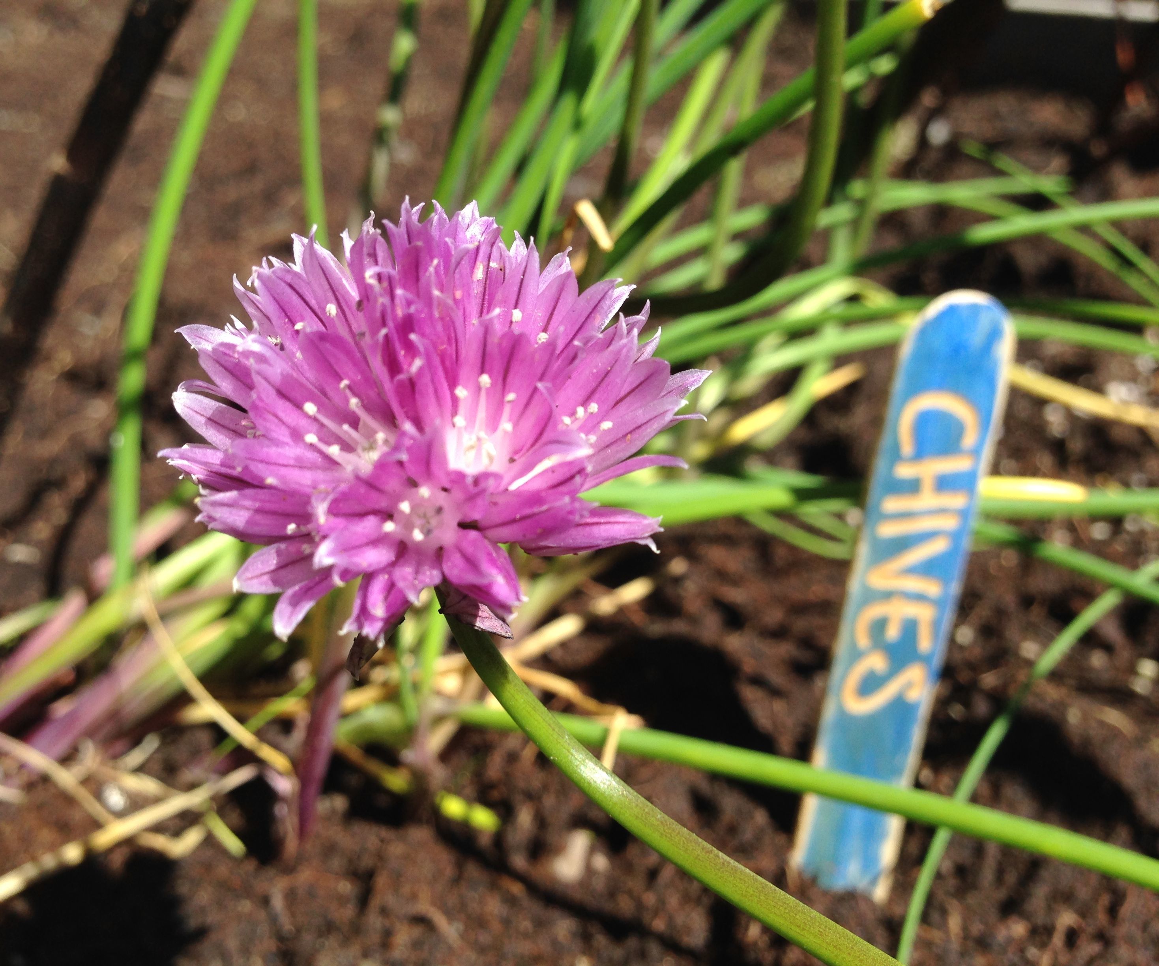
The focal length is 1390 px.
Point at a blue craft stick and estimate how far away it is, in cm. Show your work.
Location: (904, 579)
Edges: (835, 885), (969, 291)
Size in pixels = √((969 − 835)² + (885 − 291)²) = 609 px
Actual size ≈ 10.0 cm
Depth = focal length × actual size ÷ size in pixels = 1390 × 10.0 ÷ 609 = 22.8 cm
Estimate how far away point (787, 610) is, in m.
0.298
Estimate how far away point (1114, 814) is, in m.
0.251
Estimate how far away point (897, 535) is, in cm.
22.5
